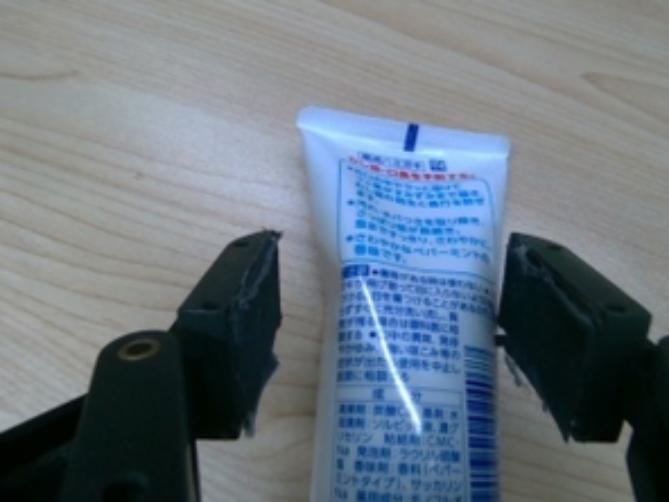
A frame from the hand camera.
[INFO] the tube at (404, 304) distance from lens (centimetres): 9.5
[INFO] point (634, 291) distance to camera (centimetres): 12.7
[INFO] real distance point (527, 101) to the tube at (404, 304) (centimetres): 9.1
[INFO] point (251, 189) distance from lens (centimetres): 13.6
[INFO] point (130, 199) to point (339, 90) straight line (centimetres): 7.2
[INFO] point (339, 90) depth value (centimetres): 14.5
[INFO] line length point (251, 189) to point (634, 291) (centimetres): 11.6
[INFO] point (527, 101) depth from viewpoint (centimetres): 14.4
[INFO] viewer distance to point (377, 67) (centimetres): 14.7
